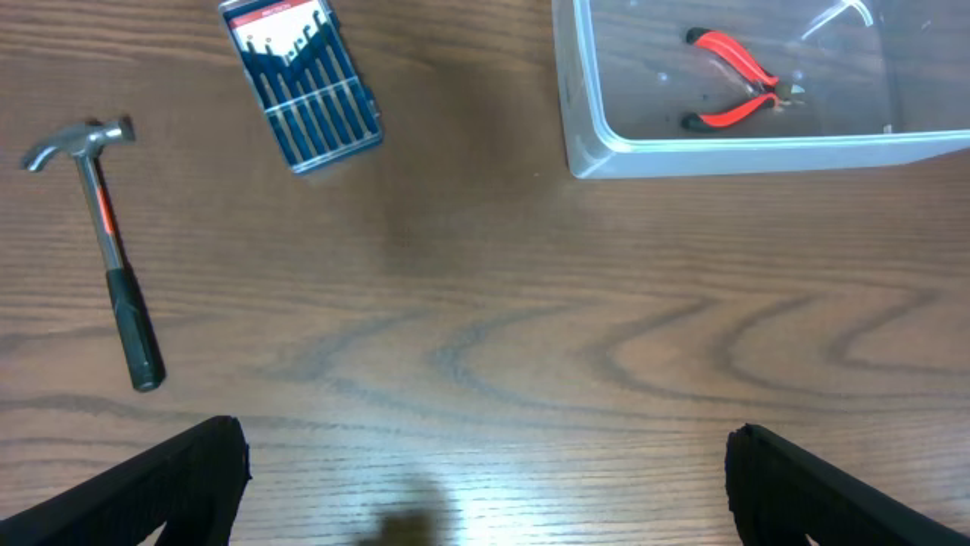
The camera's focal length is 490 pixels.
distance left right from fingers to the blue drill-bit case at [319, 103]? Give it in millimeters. Left: 119 millimeters
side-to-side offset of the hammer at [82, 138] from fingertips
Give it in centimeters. Left: 27.3 centimeters
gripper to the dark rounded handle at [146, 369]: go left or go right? Left
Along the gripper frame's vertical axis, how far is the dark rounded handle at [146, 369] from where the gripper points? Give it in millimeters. Down: 122 millimeters
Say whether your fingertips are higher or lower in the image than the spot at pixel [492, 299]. Lower
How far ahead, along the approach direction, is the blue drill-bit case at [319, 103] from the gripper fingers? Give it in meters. 0.291 meters
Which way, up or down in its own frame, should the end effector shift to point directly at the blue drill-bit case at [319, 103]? Up
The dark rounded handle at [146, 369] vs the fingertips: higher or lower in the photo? Higher
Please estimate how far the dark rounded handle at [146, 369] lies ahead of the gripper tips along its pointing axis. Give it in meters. 0.184 meters
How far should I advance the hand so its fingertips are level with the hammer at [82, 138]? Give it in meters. 0.263 meters
